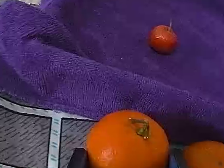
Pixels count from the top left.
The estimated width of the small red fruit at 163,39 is 2.4 cm.
